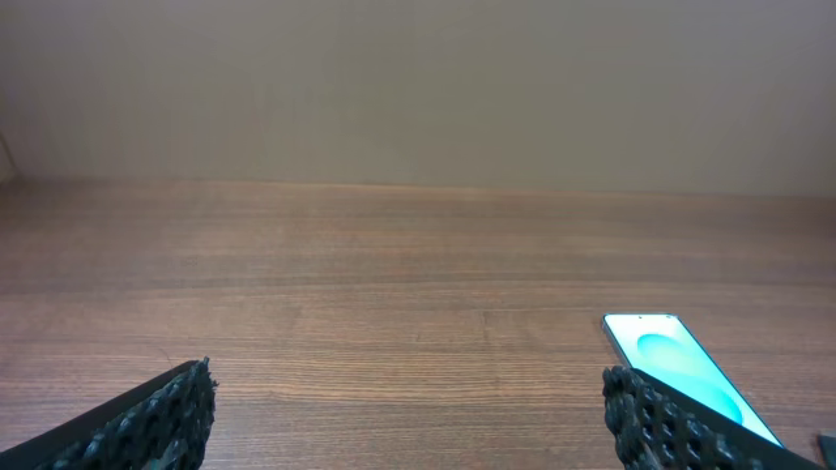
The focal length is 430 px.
Operator: Which side of the fingers is the phone on, and how far over? Report lengths in inches. Count left as positive.
Robot: -7.8
Operator: Distance the end effector must still advance to draw even with the phone? Report lengths in inches.
Robot: 7.9
